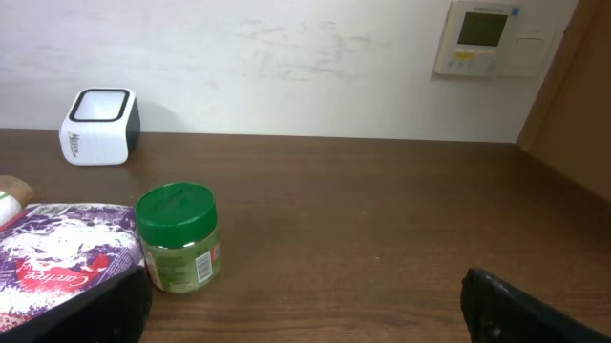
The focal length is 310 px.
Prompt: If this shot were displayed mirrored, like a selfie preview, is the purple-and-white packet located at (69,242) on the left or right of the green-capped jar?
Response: right

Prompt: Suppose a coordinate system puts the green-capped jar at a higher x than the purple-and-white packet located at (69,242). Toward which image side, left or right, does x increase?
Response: right

